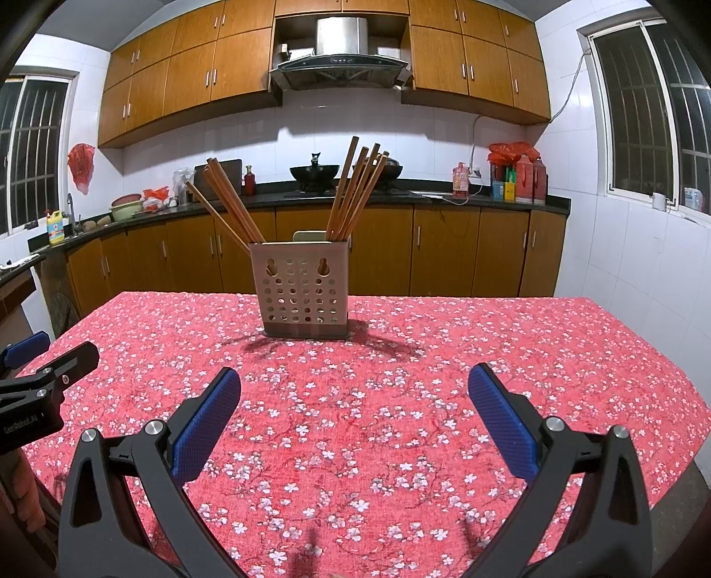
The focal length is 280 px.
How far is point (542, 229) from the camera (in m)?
1.510
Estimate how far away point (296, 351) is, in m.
0.368
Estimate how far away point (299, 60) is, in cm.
120.7
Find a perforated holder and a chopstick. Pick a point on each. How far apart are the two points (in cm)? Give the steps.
Perforated holder: at (300, 278), depth ≈ 36.3 cm
Chopstick: at (334, 213), depth ≈ 32.4 cm
Offset across the image ≈ 9.1 cm
Depth offset = 36.3 - 32.4 = 3.9 cm
Straight-line distance = √(offset across the image² + depth offset²) = √(9.1² + 3.9²) = 9.9 cm
